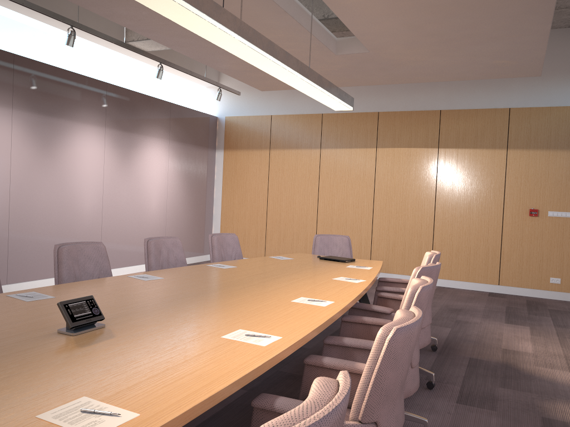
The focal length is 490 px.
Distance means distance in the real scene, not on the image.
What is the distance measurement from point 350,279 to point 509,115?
18.1 feet

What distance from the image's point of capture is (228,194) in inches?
406

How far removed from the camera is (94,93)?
24.2 feet

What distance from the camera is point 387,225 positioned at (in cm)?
890

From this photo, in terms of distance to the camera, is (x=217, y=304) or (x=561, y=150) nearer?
(x=217, y=304)

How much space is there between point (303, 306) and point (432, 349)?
7.48ft

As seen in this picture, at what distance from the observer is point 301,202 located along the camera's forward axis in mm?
9609

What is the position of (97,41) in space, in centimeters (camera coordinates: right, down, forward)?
(-290, -267, 765)

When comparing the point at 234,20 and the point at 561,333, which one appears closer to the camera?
the point at 234,20

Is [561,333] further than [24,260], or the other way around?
[24,260]

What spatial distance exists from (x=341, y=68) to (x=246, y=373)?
17.1 feet

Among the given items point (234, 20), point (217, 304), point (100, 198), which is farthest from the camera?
point (100, 198)

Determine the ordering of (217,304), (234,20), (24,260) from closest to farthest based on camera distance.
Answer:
(217,304)
(234,20)
(24,260)

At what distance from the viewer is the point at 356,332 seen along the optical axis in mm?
3294

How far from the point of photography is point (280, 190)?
9794 mm

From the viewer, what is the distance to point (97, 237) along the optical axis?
24.9ft

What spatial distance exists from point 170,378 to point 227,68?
18.1ft

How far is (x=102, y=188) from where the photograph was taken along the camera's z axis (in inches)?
300

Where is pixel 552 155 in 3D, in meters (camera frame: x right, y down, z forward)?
(4.22, -0.91, 7.79)

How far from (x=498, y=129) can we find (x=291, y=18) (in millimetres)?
4910

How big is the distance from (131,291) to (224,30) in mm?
1743

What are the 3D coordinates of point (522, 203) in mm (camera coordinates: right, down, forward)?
(3843, -166, 7972)

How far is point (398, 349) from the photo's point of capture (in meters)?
1.80
